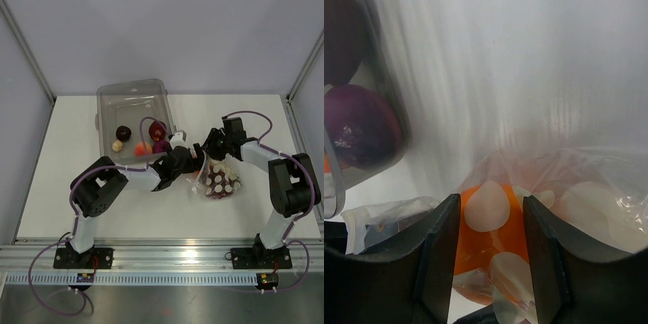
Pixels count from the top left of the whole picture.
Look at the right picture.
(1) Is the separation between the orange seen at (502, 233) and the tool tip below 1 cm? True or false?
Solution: false
